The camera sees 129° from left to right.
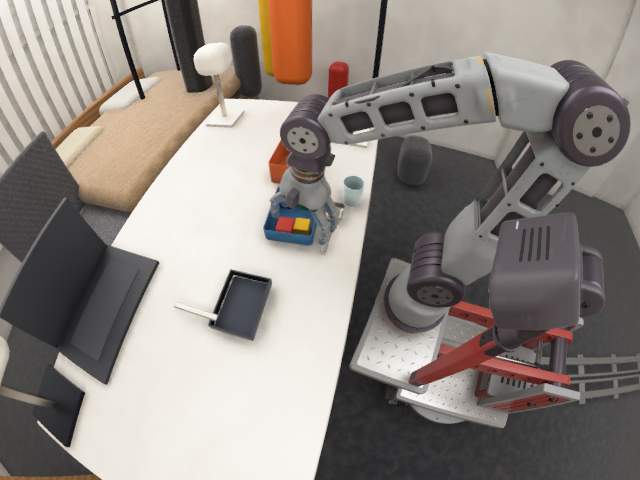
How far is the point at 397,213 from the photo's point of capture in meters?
1.745

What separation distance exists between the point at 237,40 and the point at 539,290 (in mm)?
1929

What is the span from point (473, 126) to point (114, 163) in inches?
97.31

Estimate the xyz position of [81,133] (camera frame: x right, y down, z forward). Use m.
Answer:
(-1.550, -0.692, 1.304)

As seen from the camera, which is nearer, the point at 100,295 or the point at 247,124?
the point at 100,295

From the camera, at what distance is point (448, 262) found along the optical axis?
1.538ft

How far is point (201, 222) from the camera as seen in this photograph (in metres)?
0.727

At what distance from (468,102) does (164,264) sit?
0.714 m

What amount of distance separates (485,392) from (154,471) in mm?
1022

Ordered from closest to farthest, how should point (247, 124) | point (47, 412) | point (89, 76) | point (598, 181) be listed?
point (47, 412)
point (247, 124)
point (89, 76)
point (598, 181)

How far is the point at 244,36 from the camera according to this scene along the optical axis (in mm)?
1413

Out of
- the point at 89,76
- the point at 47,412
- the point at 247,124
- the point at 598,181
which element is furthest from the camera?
the point at 598,181

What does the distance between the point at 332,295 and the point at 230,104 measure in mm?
955

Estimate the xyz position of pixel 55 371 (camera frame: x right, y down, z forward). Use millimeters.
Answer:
(-667, 332, 442)

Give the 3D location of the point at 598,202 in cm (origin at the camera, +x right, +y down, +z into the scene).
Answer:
(288.4, -38.8, 192.9)

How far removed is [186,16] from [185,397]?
1.743m

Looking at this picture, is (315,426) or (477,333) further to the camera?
(477,333)

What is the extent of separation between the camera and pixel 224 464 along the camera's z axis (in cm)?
40.1

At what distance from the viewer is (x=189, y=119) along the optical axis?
52.85 inches

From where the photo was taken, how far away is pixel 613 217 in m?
1.824

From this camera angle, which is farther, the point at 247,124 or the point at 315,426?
the point at 247,124

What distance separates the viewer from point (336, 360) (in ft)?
1.748

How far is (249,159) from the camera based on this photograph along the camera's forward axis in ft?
2.871
